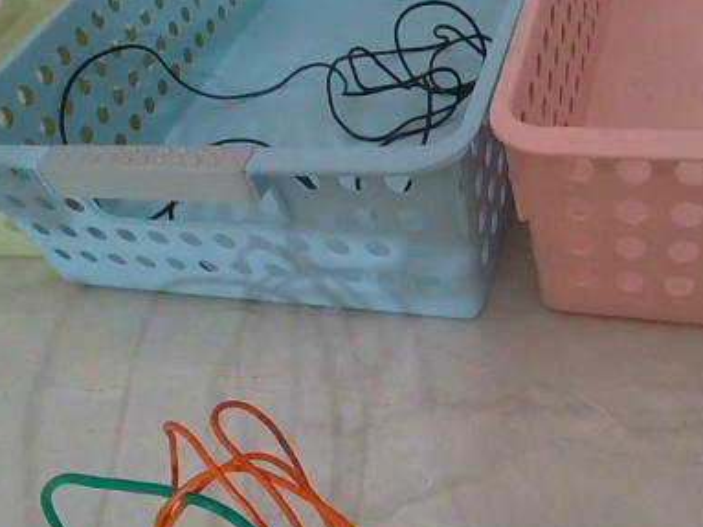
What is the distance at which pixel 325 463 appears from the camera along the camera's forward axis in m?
0.233

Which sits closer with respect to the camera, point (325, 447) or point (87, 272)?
point (325, 447)

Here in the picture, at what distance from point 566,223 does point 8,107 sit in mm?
229

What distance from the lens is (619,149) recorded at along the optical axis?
17.5cm

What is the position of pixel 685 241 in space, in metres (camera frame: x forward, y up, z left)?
(0.199, 0.006, -0.094)

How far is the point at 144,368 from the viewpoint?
285mm

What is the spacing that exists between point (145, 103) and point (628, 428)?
0.283 metres

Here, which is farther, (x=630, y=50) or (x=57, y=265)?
(x=630, y=50)

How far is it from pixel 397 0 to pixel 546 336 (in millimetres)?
264

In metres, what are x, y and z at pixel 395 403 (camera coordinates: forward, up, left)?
(0.242, -0.047, -0.015)

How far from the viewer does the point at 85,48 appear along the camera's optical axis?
13.42 inches

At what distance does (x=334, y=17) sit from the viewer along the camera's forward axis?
439 millimetres

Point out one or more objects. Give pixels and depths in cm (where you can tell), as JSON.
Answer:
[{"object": "blue basket", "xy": [285, 246], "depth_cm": 25.2}, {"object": "black cable", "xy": [399, 68]}]

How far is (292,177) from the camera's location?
0.216 meters

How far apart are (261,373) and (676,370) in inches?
5.65

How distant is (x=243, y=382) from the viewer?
0.872 ft

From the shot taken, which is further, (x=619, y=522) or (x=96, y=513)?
(x=96, y=513)

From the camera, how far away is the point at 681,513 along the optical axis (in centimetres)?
19.0
